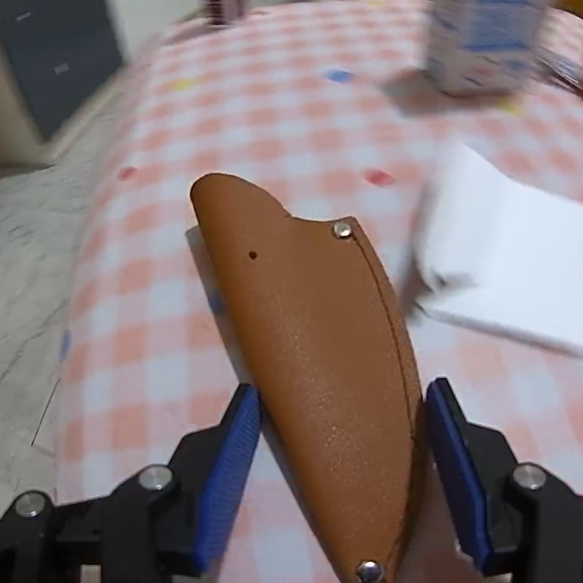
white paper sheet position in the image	(576,280)
